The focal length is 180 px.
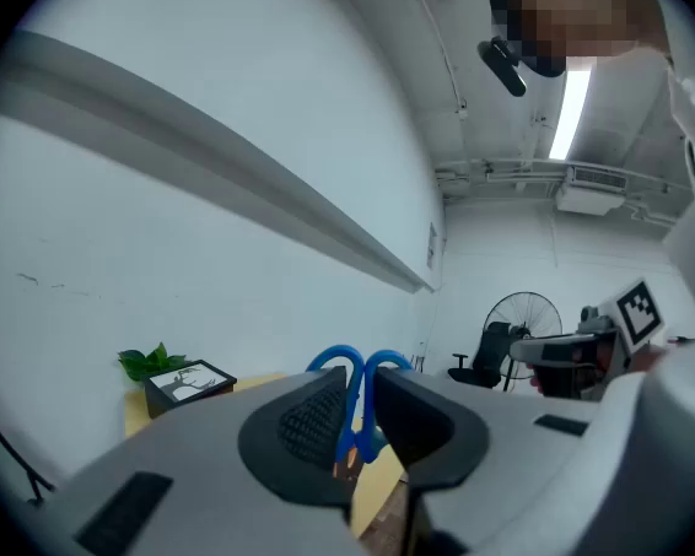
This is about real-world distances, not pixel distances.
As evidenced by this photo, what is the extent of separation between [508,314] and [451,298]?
1.286 meters

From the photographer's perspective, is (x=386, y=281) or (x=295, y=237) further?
(x=386, y=281)

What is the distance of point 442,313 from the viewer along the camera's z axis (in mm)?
2634

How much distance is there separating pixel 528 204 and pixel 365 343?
346.2 centimetres

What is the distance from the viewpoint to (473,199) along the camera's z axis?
272.4cm

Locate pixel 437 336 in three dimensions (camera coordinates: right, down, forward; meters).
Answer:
(1.379, 0.916, 2.583)

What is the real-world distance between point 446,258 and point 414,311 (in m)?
1.204

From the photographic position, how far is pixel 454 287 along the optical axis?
2.628 m

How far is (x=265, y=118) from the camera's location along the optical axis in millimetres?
444

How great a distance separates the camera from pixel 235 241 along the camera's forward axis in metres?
0.589

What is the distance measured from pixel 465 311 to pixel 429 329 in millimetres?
635

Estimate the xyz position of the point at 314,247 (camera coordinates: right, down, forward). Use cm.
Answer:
(-15.9, -14.9, 88.7)

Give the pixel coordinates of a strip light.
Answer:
(570,97)

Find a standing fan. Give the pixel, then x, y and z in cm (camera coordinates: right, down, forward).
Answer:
(527, 318), at (160.9, 37.3, 121.9)

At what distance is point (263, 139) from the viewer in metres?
0.457

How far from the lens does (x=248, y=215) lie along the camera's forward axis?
2.014 feet

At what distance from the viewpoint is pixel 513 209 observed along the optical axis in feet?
7.561

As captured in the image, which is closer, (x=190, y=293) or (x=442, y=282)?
(x=190, y=293)

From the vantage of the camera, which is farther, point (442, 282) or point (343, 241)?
point (442, 282)
